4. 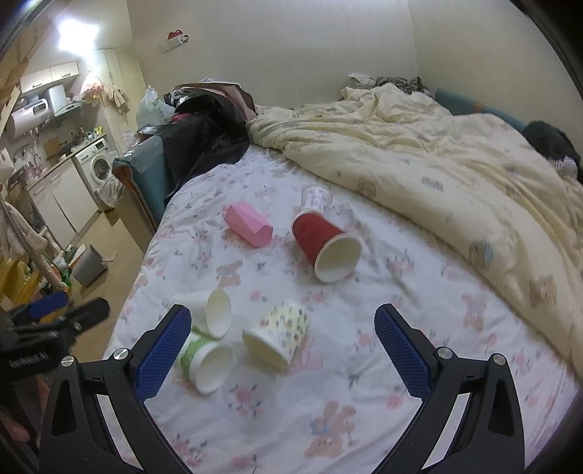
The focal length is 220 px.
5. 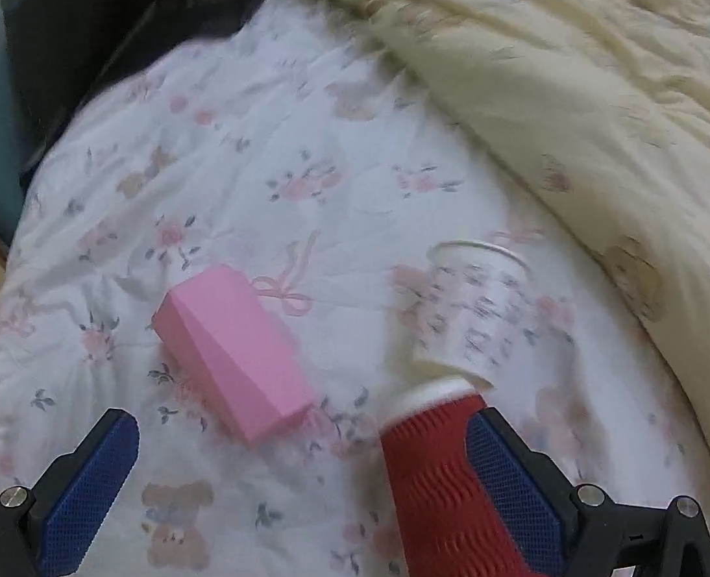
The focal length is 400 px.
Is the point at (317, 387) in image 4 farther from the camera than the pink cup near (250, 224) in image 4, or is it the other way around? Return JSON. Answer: {"answer": "pink cup near (250, 224) in image 4"}
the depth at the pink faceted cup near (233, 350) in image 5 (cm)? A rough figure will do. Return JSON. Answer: {"answer_cm": 21}
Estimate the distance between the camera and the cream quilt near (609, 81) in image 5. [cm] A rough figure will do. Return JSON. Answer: {"answer_cm": 25}
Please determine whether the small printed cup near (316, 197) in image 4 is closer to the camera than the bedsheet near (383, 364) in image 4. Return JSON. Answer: {"answer": false}
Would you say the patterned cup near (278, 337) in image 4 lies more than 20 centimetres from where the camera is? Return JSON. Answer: {"answer": true}
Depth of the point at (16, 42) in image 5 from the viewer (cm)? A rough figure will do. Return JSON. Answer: {"answer_cm": 24}
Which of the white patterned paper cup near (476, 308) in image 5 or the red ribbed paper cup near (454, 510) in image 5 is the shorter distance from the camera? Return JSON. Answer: {"answer": "red ribbed paper cup"}
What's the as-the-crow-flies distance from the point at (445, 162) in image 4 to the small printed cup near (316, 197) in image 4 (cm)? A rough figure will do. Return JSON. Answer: {"answer_cm": 38}
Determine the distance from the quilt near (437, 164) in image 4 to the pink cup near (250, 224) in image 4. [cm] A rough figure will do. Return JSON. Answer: {"answer_cm": 49}
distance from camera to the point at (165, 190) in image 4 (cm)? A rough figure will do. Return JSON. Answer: {"answer_cm": 61}
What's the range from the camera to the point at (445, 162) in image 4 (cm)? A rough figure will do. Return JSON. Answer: {"answer_cm": 45}
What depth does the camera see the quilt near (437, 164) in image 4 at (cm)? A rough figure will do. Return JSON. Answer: {"answer_cm": 45}
